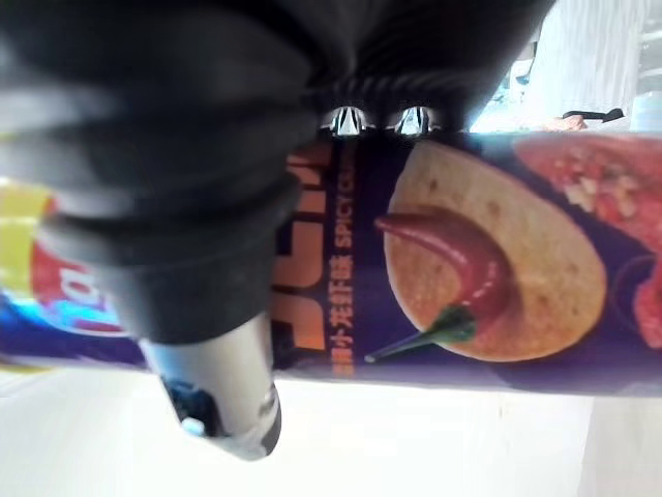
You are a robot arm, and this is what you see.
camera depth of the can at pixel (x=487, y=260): 0.07 m
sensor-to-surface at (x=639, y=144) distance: 0.07 m
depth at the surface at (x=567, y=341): 0.07 m
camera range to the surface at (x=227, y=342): 0.07 m
